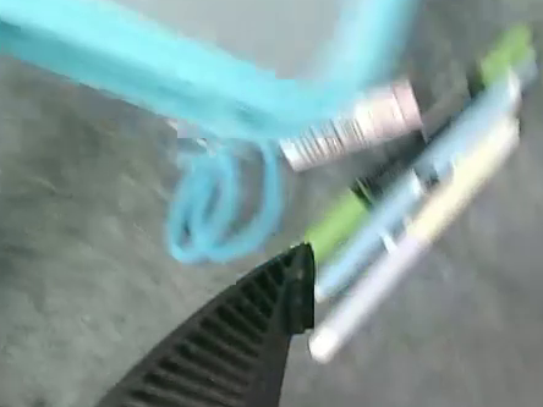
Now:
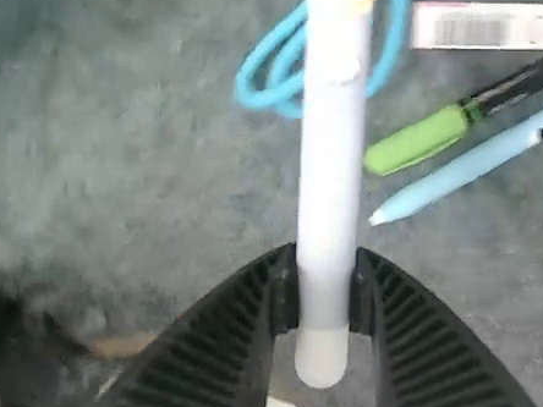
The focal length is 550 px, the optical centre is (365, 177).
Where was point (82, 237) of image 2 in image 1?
hidden
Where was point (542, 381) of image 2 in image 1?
[542, 387]
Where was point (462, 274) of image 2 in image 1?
[427, 320]
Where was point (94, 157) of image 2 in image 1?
[96, 335]
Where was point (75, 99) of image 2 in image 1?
[64, 298]
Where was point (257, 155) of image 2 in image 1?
[215, 288]
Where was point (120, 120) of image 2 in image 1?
[102, 300]
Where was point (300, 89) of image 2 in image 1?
[223, 227]
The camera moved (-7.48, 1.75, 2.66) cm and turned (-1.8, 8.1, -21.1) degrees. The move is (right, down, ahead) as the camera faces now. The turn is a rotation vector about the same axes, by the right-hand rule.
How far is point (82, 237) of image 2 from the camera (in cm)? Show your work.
Same point in image 1: hidden, so can't triangulate
Estimated depth: about 22.6 cm
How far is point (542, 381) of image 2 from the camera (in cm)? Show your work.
Same point in image 1: (542, 387)
Lens distortion: small
Without the rotation = (542, 387) rotated by (1.8, -8.1, 21.1) degrees = (379, 397)
Disparity in x = 379 - 542 = -163 px
Pixels from centre = 379 - 365 = 14 px
Depth = (focal length * move right - pixels from centre * move ahead) / disparity = (550 * (-7.48) - 14 * 2.66) / (-163) = (-4114 - 37.24) / (-163) = -4151.24 / (-163) = 25.5 cm
